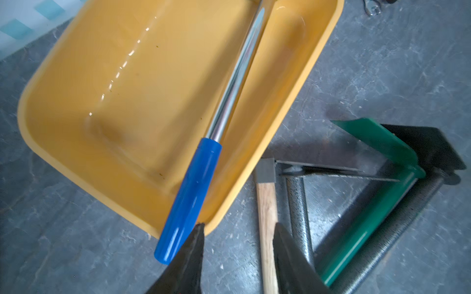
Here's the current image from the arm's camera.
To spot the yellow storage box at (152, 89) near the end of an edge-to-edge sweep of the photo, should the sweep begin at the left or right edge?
right

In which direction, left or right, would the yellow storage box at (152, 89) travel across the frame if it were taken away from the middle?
left

